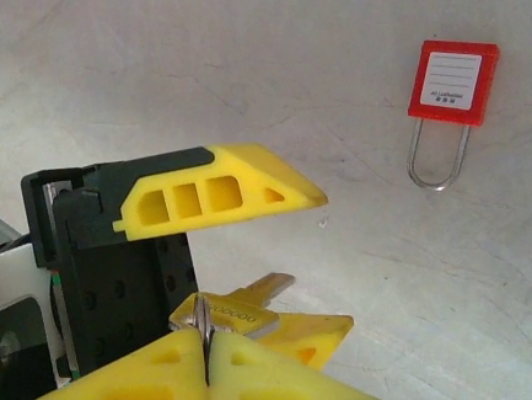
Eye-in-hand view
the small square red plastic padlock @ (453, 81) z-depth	27.2 centimetres
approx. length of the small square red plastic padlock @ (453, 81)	8.9 centimetres
